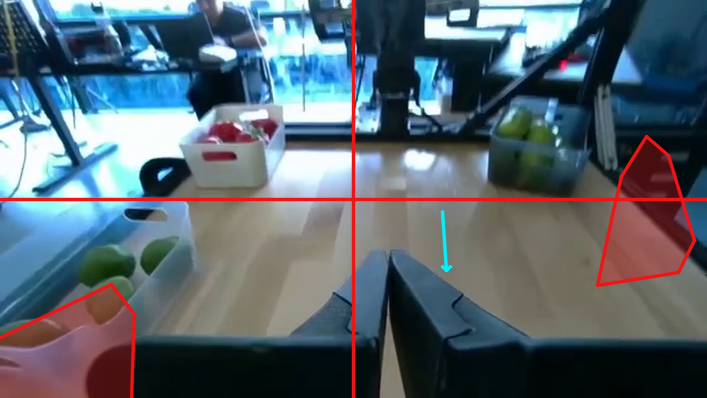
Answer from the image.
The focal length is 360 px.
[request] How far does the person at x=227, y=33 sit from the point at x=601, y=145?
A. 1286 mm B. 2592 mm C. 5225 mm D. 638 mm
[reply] B. 2592 mm
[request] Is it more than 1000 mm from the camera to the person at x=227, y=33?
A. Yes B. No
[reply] A. Yes
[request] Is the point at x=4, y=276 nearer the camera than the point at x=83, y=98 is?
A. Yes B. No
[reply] A. Yes
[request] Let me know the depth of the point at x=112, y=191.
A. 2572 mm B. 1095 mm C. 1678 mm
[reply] A. 2572 mm
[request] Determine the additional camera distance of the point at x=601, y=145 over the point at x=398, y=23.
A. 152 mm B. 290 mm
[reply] B. 290 mm
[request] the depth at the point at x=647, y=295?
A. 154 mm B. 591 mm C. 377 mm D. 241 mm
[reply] C. 377 mm
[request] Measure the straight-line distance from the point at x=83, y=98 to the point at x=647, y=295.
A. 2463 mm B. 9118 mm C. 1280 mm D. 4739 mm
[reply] D. 4739 mm
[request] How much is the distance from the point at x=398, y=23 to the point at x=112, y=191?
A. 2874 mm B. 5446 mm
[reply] A. 2874 mm
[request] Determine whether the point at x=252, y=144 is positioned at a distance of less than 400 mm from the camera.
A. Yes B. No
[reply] B. No
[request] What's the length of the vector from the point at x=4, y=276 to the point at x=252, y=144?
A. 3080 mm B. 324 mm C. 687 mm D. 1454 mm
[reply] B. 324 mm
